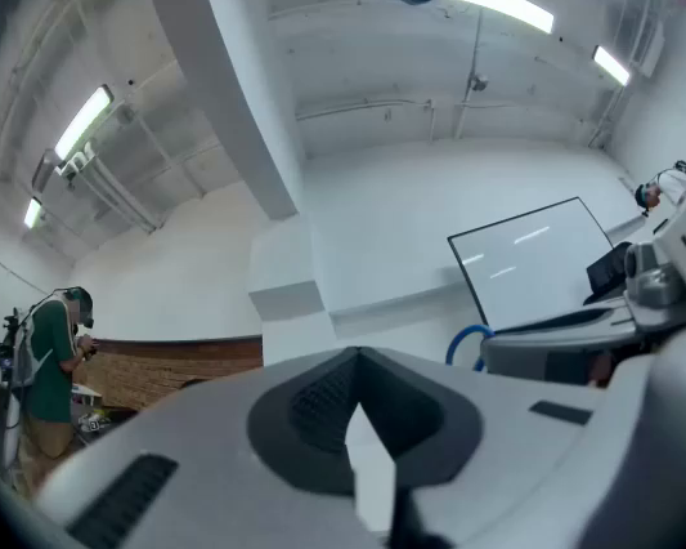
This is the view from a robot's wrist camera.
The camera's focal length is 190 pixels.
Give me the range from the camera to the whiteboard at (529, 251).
~34.3 inches.

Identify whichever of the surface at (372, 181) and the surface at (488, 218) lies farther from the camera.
The surface at (372, 181).

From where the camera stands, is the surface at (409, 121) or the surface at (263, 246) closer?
The surface at (263, 246).

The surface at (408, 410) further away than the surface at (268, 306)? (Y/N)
N.

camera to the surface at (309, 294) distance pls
~41.8 inches.

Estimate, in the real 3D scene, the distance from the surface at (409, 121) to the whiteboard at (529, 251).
~65.3 inches.

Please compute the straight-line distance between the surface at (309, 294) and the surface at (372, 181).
~44.2 inches.

